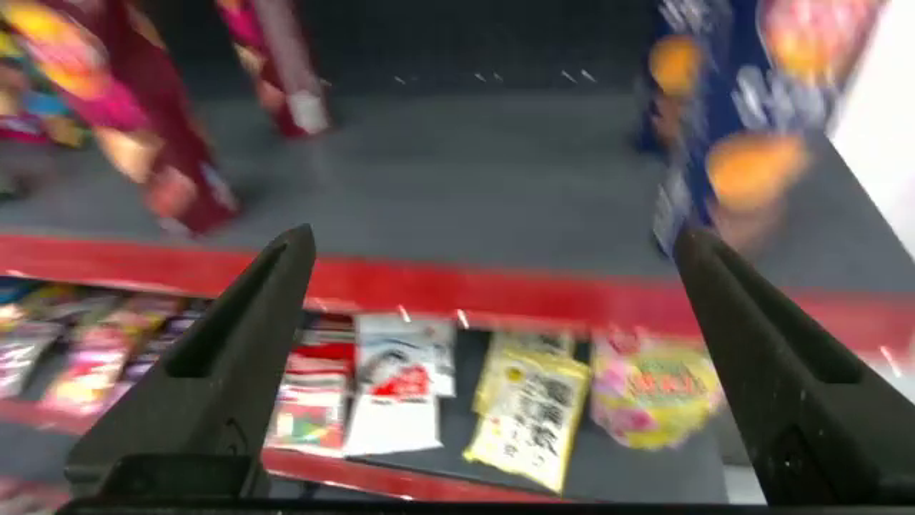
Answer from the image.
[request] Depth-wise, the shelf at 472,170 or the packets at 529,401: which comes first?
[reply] shelf
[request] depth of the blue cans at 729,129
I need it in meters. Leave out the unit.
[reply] 0.237
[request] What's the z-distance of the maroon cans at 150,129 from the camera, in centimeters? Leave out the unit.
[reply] 32.4
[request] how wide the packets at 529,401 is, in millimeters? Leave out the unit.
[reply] 123
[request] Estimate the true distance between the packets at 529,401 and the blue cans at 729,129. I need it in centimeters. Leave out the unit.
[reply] 52.8
